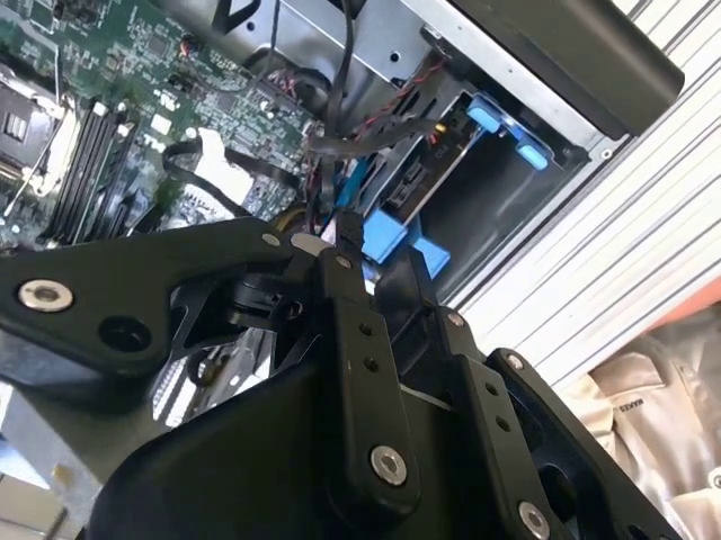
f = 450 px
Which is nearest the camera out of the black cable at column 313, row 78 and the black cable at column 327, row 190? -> the black cable at column 327, row 190
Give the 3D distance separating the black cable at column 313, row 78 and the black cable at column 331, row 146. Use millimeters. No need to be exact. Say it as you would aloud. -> one hundred sixty-seven millimetres
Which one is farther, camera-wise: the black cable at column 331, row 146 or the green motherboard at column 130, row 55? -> the green motherboard
